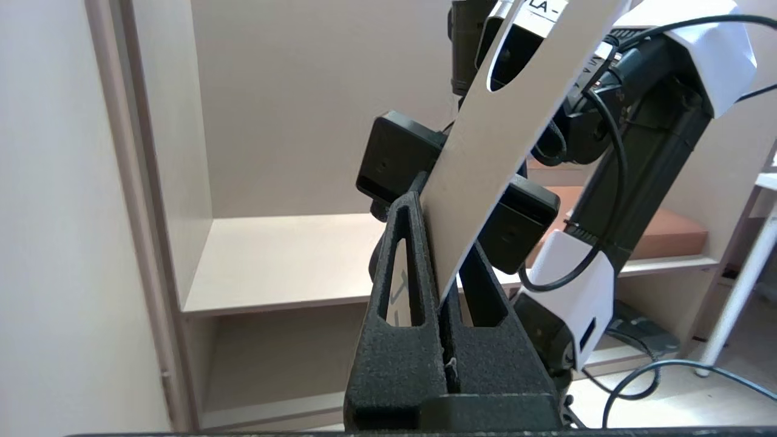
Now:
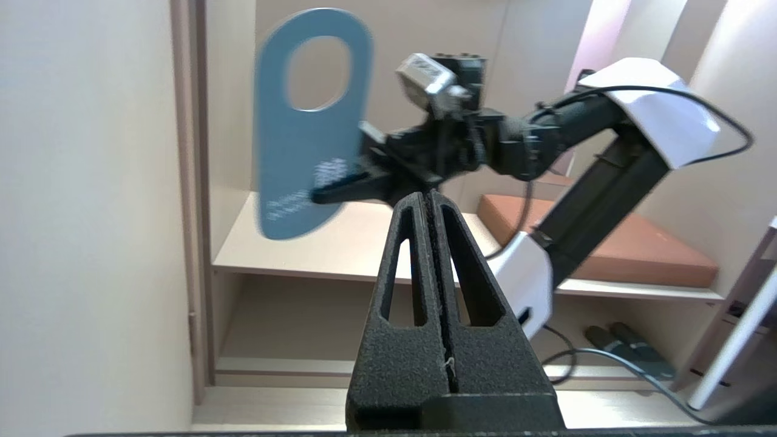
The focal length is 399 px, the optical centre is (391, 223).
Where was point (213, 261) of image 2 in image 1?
[183, 307]
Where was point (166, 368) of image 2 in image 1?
out of view
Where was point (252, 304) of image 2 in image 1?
[232, 344]
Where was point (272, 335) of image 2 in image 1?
[260, 376]
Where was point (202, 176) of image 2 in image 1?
[155, 211]
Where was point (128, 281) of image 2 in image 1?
[76, 369]
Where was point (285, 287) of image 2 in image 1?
[265, 318]
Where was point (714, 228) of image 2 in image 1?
[698, 193]
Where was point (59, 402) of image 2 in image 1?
out of view
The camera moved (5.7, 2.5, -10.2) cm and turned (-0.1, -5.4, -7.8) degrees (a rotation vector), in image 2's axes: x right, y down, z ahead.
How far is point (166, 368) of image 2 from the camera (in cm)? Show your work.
In image 1: out of view, so can't triangulate
Estimated depth ≈ 72.3 cm
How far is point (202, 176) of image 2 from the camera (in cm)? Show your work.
In image 1: (155, 211)
Lens distortion: small
With the camera's turn undone = (155, 211) rotated by (0.1, 5.4, 7.8) degrees = (207, 183)
Parallax in y = 183 − 176 = 7 px, too small to triangulate
Estimated depth ≈ 83.5 cm
